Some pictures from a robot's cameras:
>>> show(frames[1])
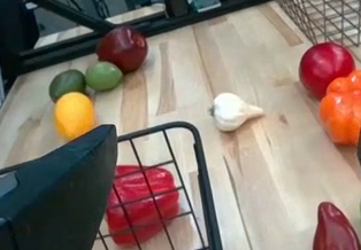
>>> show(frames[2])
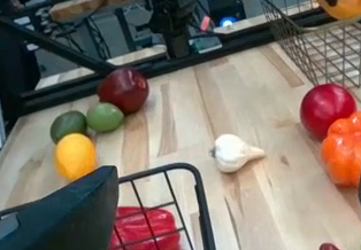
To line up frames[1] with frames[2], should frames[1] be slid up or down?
Down.
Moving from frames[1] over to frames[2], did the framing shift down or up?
Up.
